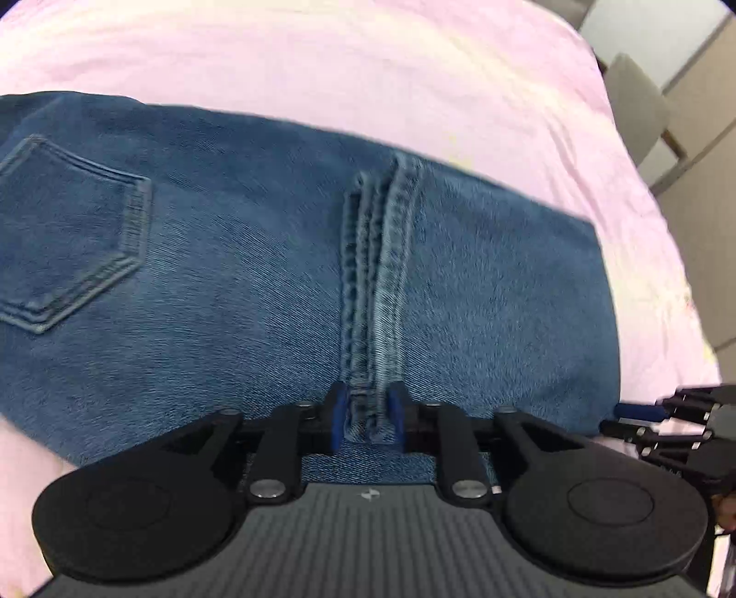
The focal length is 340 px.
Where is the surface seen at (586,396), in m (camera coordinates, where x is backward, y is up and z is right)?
(-0.233, -0.073, 0.178)

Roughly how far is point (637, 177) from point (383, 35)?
22.76 inches

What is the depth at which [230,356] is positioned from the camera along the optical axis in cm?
14.2

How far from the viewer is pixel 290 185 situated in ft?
0.58

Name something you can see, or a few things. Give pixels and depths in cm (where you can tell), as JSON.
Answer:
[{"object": "pink bedsheet", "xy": [321, 60], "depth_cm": 31.3}, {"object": "stacked leg hems", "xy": [377, 285]}, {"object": "grey chair", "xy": [639, 106]}]

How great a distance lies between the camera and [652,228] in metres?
0.48

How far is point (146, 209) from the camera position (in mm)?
140

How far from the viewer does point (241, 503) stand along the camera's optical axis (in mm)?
56

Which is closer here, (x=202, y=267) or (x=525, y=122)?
(x=202, y=267)

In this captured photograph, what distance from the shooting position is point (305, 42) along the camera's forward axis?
0.32 meters

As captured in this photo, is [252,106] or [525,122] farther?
[525,122]

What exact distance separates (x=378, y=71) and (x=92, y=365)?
40.5cm

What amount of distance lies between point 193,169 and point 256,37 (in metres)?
0.29

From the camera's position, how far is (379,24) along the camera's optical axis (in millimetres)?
409

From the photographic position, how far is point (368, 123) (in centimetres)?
28.7

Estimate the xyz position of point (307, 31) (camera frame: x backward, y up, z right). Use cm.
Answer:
(-33.7, 36.4, -8.1)

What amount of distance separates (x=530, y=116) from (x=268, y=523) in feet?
1.92

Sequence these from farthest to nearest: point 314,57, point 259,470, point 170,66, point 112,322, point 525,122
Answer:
point 525,122, point 314,57, point 170,66, point 112,322, point 259,470
